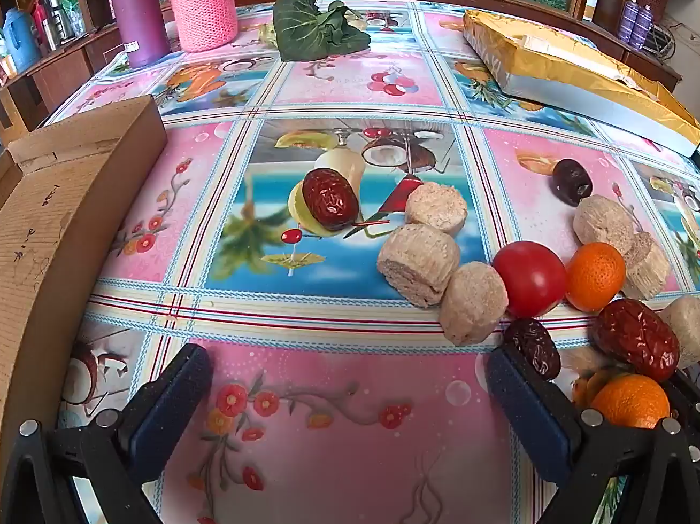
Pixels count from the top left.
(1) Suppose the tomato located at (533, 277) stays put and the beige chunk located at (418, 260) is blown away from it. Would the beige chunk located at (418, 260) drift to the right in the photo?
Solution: no
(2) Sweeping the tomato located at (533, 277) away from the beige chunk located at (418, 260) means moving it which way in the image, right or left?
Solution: right
